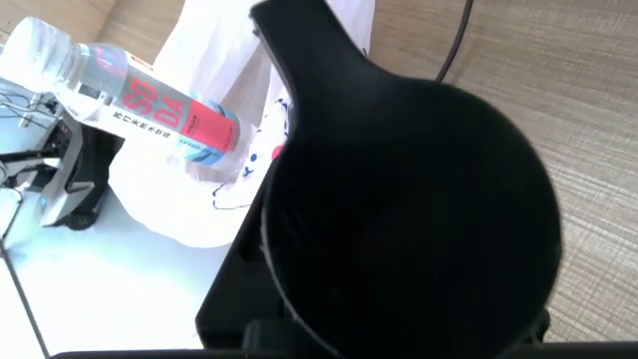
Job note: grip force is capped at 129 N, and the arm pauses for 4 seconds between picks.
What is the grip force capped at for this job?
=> The grip force is capped at 129 N.
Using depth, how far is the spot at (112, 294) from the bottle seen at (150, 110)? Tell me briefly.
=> roughly 1.53 m
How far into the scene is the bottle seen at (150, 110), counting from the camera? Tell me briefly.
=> About 0.23 m from the camera.
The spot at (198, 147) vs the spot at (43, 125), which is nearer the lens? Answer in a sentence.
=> Pretty sure it's the spot at (198, 147).
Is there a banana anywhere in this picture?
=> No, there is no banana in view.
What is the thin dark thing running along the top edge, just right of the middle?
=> It looks like a black cable.
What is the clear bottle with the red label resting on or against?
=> A white plastic bag.
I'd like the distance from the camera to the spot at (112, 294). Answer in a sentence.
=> It's roughly 1.42 m from the lens.
